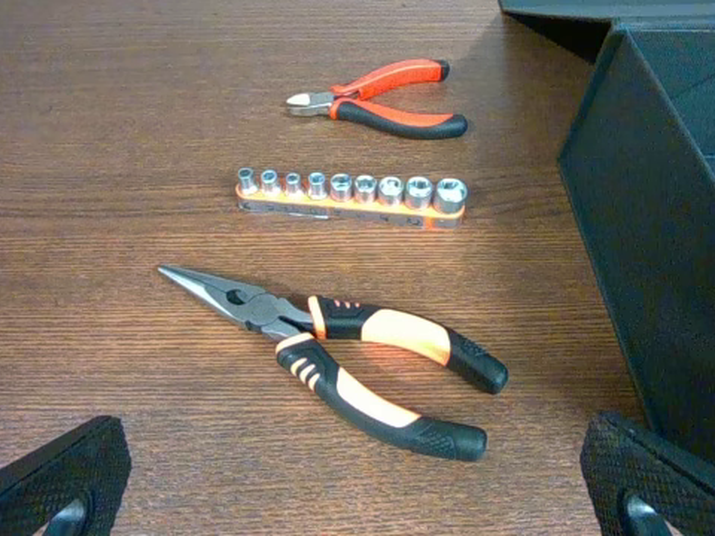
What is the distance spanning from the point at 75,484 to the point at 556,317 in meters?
0.205

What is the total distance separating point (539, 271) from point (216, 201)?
0.580 feet

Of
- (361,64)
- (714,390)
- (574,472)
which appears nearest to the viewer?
(714,390)

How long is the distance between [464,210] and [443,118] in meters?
0.062

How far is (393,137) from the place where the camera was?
0.297m

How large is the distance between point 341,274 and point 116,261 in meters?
0.116

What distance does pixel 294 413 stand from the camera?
0.204m

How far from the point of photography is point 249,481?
189 mm

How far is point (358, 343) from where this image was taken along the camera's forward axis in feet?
0.726

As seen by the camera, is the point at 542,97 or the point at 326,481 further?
the point at 542,97

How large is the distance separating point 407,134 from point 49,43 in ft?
0.925

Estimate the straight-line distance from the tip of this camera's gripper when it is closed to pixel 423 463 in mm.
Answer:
109

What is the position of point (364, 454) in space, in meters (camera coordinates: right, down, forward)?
(0.003, 0.075, 0.194)

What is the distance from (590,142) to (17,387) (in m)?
0.298

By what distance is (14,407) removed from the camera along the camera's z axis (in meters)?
0.206

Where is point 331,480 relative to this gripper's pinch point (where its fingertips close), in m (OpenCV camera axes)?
(-0.010, 0.049, 0.094)

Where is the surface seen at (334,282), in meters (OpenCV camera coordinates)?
(-0.011, 0.007, 0.240)

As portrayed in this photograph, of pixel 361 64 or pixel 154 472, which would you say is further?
pixel 361 64

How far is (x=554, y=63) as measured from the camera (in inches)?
13.33

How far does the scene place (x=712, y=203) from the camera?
0.170 metres

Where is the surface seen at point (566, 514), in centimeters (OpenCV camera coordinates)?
(7.9, 9.3, 18.1)

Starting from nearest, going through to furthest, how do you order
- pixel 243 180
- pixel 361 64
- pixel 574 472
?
pixel 574 472, pixel 243 180, pixel 361 64

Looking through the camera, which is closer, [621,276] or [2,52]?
[621,276]

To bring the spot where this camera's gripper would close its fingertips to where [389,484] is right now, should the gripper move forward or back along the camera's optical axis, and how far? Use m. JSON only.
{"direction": "forward", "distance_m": 0.092}

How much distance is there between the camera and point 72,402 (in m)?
0.207

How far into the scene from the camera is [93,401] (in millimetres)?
207

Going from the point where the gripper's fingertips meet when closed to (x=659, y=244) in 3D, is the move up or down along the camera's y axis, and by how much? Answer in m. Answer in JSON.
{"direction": "up", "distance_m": 0.043}
